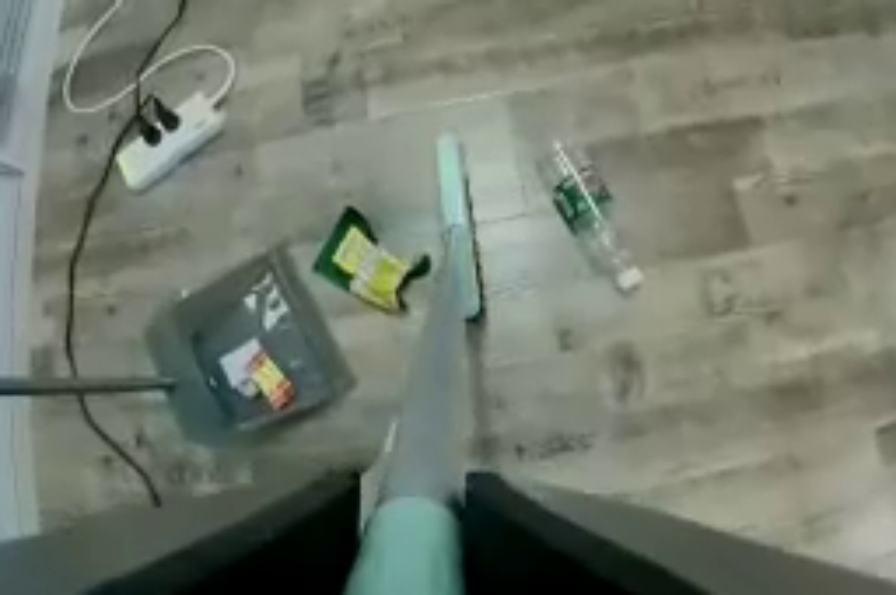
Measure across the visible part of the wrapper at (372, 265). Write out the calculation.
Physical size ≈ 15.2 cm
Opposite edges: (330, 237), (409, 290)
Size in pixels = √((409 − 330)² + (290 − 237)²) = 95 px
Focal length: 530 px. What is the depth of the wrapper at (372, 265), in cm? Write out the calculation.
Depth = focal length × physical size / size in pixels = 530 × 15.2 / 95 = 84.8 cm
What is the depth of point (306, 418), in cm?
78.3
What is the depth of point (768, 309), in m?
0.71
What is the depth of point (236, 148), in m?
0.92
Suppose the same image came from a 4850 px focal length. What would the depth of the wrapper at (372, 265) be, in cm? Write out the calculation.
Depth = focal length × physical size / size in pixels = 4850 × 15.2 / 95 = 776.0 cm
